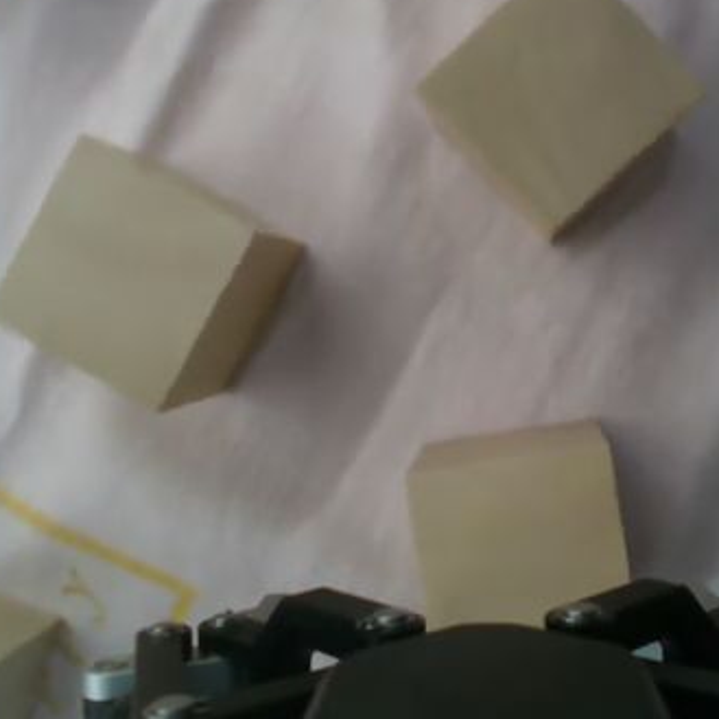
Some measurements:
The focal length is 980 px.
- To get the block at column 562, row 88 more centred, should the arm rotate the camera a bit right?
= yes
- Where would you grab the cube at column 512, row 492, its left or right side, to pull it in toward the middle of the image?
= left
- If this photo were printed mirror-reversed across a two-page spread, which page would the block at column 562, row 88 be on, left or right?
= left
